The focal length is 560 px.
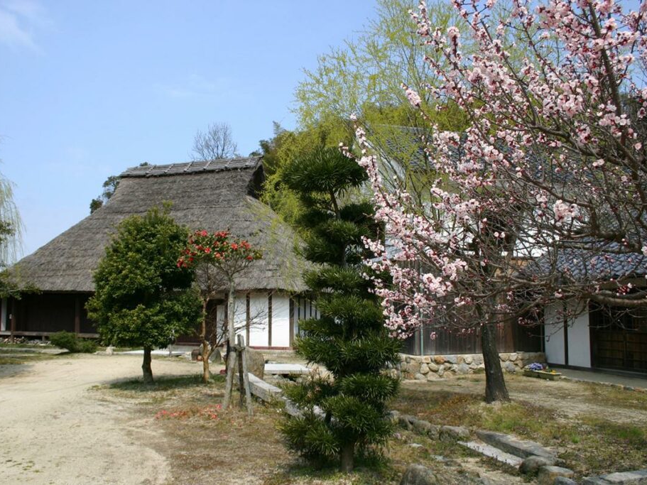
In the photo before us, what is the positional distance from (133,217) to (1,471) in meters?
6.84

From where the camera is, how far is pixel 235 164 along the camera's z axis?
25.2m

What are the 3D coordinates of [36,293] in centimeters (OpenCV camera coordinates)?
(-1075, 192, 2081)

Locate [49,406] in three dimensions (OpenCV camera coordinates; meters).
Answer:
(-4.70, 2.81, 9.53)

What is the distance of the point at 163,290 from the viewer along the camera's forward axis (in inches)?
466

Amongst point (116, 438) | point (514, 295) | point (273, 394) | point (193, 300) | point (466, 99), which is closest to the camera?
point (466, 99)

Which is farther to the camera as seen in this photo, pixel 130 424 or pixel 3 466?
pixel 130 424

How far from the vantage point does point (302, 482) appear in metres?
5.67

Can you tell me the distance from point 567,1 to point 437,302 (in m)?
3.11

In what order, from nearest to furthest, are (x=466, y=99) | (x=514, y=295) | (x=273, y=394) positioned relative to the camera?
(x=466, y=99) → (x=514, y=295) → (x=273, y=394)

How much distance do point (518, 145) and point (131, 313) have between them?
27.6ft

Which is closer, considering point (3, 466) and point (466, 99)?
point (466, 99)

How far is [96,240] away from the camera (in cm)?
2255

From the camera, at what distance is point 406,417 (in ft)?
29.0

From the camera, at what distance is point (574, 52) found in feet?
13.3

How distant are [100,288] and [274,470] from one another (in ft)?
22.7

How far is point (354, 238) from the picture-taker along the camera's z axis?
6.40 m

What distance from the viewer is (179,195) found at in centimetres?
2457

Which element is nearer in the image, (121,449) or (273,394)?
(121,449)

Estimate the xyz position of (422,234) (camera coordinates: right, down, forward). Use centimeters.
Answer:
(97, -8, 550)

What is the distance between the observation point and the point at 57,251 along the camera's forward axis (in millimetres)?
22314

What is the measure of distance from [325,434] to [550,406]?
17.9ft

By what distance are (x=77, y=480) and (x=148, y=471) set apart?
0.73 meters
